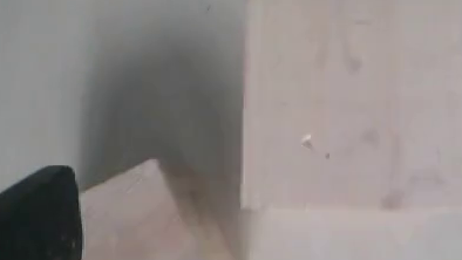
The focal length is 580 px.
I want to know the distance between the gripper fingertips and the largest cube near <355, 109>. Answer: Around 0.078 metres, I'd say.
